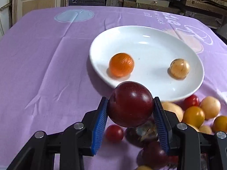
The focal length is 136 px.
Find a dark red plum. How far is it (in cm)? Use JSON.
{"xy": [130, 107], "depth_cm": 9.7}
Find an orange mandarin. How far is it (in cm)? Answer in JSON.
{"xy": [121, 64], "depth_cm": 23.9}
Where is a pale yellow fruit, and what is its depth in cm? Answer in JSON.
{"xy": [179, 68], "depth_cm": 26.7}
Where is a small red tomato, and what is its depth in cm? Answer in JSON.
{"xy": [114, 133], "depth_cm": 16.1}
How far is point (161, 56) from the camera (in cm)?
34.1
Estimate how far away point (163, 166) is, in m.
0.133
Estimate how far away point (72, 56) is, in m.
0.297
